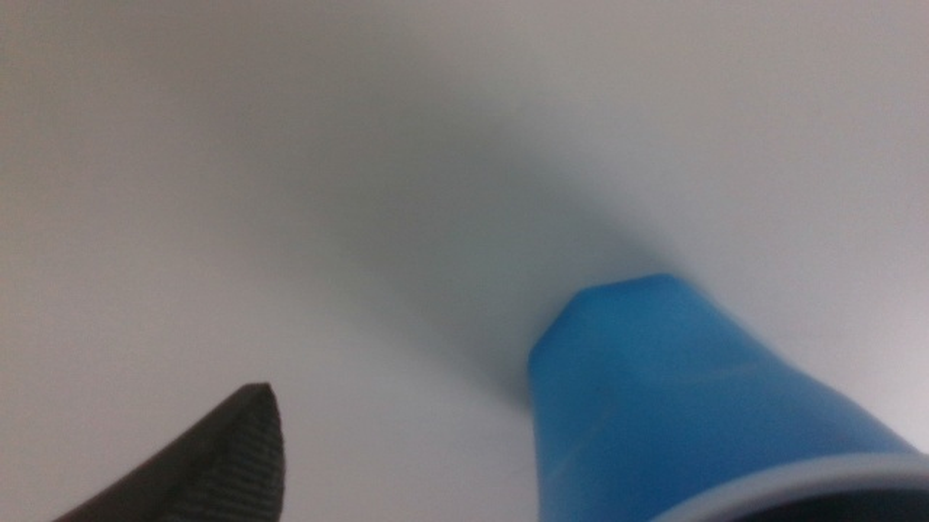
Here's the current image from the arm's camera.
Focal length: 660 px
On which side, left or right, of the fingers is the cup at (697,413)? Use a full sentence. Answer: To center on the cup at (697,413), the arm must translate right.
